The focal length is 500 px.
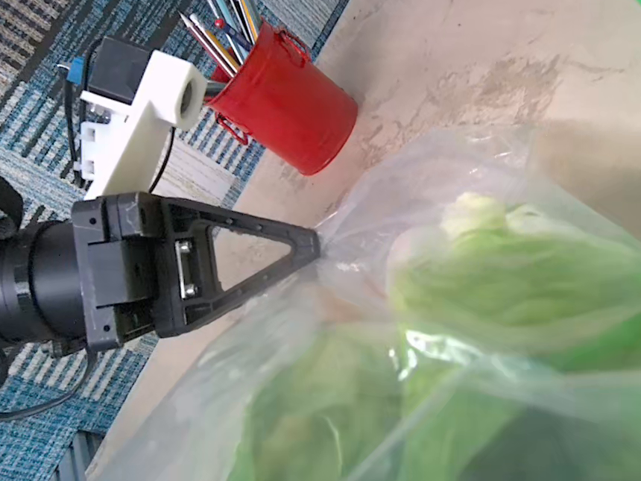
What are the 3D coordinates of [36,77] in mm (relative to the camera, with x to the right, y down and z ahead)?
(-304, -170, 638)

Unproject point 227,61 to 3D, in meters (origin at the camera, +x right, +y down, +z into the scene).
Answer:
(-0.082, -0.161, 0.513)

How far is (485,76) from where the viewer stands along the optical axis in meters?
0.372

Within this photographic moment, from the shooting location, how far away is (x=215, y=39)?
52.0 cm

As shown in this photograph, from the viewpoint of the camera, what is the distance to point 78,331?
292 mm

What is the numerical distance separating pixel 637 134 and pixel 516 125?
0.083 meters

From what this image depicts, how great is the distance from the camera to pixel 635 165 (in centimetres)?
23.2

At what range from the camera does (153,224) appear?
0.878 ft

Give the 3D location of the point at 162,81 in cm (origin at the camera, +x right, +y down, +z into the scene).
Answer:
(-7.9, -7.8, 28.8)

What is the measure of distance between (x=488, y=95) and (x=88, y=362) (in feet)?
1.931

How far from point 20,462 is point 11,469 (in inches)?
0.41

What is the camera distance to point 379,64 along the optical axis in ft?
1.731

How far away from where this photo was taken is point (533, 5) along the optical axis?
36.2cm

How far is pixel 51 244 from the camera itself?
28.0 centimetres

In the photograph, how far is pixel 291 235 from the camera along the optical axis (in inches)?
11.71
